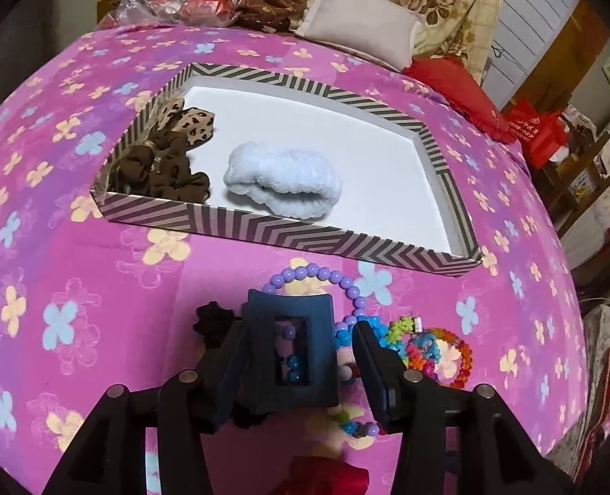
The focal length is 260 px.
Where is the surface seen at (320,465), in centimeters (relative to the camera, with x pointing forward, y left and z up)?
(10.1, -0.9, -11.7)

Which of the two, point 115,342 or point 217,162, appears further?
point 217,162

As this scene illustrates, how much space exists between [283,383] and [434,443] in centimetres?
8.9

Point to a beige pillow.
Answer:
(360, 23)

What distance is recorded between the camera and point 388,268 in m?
0.21

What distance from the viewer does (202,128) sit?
208mm

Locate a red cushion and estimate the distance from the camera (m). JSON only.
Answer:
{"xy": [448, 82], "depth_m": 0.583}

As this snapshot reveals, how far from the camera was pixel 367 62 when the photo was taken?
50.8cm

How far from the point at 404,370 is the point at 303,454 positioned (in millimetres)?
106

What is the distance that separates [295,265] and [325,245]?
0.088ft

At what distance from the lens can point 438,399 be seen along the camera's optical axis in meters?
0.06

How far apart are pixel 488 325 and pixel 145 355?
12.25 inches

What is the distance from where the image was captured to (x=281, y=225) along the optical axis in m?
0.16

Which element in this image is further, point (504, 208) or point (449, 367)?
point (504, 208)

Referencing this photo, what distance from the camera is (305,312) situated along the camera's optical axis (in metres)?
0.13

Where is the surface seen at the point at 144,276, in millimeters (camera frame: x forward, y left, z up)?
(149, 110, -19)

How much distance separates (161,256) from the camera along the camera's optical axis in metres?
0.16

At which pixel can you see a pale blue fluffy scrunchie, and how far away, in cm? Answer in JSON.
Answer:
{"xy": [281, 177], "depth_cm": 17.0}

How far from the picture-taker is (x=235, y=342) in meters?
0.09

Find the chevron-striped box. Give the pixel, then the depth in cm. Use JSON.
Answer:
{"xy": [260, 227], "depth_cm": 16.3}
